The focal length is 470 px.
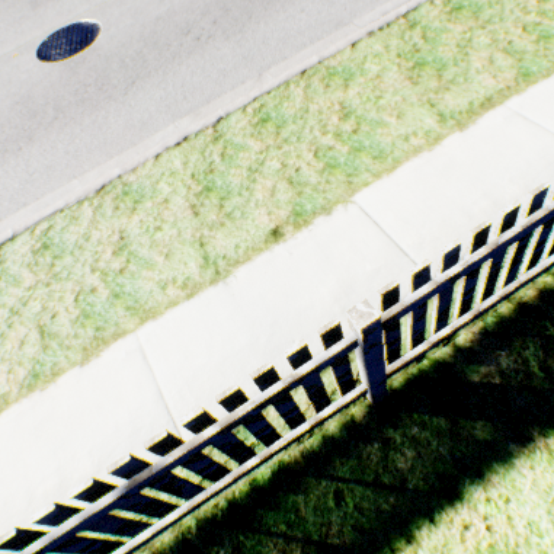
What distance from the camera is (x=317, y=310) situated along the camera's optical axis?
373cm

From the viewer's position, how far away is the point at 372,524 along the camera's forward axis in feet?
9.88

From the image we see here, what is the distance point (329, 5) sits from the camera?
6.16m

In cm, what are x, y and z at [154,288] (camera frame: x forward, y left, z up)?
(418, 110, -9)

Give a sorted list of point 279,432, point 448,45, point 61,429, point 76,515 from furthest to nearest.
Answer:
point 448,45, point 61,429, point 279,432, point 76,515

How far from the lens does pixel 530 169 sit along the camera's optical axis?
3966 millimetres

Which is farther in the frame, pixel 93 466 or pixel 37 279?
pixel 37 279

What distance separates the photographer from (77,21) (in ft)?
24.9

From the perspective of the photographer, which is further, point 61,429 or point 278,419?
point 61,429

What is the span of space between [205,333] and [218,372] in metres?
0.37

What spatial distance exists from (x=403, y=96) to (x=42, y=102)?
198 inches

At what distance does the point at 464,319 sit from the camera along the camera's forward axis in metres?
3.23

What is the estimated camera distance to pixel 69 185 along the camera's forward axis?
5389 mm

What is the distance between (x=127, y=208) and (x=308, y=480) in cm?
316

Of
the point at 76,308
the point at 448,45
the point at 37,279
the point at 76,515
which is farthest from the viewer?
the point at 448,45

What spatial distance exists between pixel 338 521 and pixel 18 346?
307 cm

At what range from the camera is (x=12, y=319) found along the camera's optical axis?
4360mm

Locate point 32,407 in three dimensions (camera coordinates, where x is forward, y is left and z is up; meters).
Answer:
(3.84, 2.00, -1.06)

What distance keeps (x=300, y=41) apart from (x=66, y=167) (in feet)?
11.1

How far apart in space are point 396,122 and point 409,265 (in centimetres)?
167

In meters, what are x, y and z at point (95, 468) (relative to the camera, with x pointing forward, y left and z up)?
(3.47, 1.33, -1.39)

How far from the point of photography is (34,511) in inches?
134
